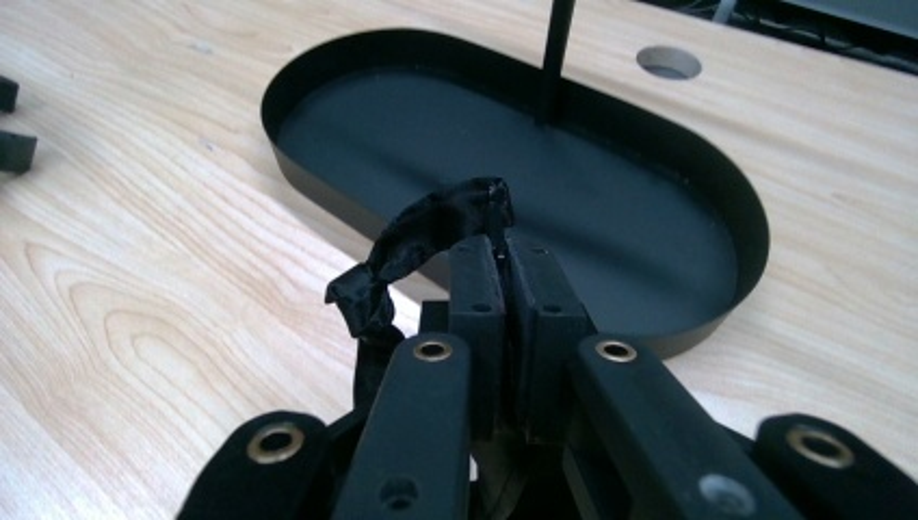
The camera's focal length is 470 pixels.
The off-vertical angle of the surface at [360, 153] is 89 degrees.
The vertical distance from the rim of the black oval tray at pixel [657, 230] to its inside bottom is 26 mm.
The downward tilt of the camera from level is 53 degrees.
